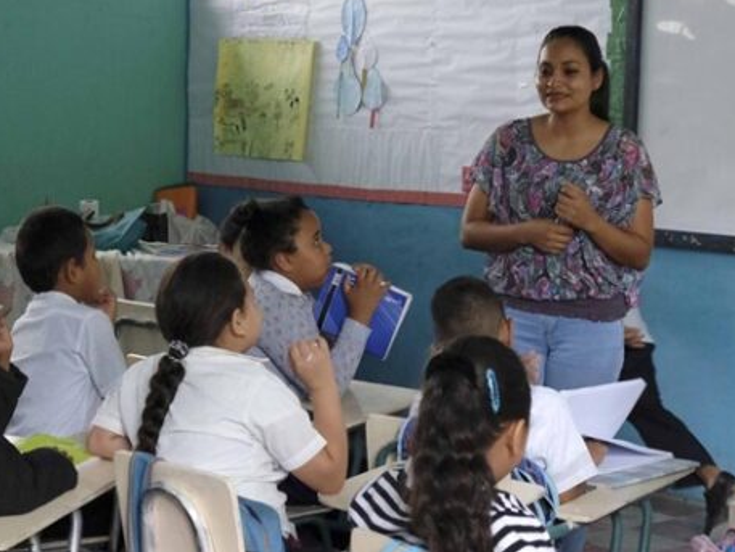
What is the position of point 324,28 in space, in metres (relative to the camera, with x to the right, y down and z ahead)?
(-0.17, -0.99, 6.44)

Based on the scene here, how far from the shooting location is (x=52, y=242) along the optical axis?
3.68 metres

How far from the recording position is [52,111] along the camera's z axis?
6632 mm

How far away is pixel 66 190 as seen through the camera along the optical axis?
22.1 ft

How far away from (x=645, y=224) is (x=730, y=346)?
1.40m

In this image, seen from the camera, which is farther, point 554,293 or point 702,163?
point 702,163

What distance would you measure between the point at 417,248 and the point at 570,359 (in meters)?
2.34

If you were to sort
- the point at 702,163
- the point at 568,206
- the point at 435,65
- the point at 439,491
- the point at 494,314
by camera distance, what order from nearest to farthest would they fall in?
the point at 439,491 → the point at 494,314 → the point at 568,206 → the point at 702,163 → the point at 435,65

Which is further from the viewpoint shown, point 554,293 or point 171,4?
point 171,4

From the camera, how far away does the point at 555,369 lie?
3838mm

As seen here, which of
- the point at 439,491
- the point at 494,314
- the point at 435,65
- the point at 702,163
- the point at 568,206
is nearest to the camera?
the point at 439,491

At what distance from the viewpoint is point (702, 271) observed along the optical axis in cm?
516

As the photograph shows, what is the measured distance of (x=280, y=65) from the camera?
6.62 m

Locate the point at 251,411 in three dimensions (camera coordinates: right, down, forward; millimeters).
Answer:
(-208, 242, 2891)

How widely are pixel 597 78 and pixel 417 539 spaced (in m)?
1.77

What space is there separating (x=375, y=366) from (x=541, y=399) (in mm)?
3419

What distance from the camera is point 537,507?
2.82 metres

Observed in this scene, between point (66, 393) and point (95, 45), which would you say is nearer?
point (66, 393)

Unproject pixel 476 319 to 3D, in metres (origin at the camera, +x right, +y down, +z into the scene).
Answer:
(0.21, 0.08, 3.15)

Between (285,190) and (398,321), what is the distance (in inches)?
108

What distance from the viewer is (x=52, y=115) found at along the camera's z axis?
6636 millimetres

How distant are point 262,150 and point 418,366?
1.22 m

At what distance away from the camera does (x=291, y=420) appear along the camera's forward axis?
2.89 m
